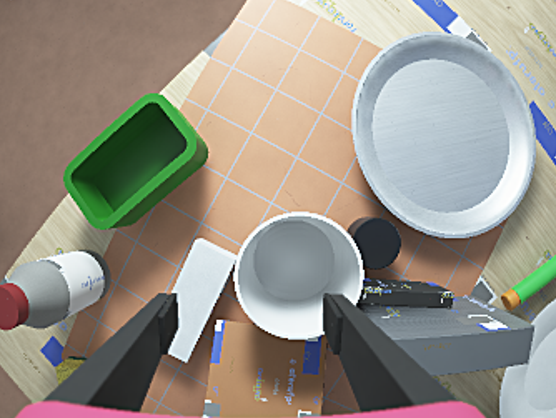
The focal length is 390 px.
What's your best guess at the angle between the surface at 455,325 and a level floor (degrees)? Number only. 89
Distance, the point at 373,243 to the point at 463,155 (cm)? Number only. 12.4
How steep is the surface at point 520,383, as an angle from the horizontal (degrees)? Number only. 17
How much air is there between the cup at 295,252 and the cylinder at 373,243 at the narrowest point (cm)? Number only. 0.6
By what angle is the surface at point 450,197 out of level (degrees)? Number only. 0
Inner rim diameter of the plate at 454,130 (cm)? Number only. 17.8
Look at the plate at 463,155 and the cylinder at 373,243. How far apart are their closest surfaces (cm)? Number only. 0.8
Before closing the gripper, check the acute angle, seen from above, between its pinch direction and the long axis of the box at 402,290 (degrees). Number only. 5
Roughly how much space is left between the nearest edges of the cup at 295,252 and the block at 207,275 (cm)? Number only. 0.8
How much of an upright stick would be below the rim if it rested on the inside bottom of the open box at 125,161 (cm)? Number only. 4.3
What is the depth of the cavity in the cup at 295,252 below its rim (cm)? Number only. 7.5
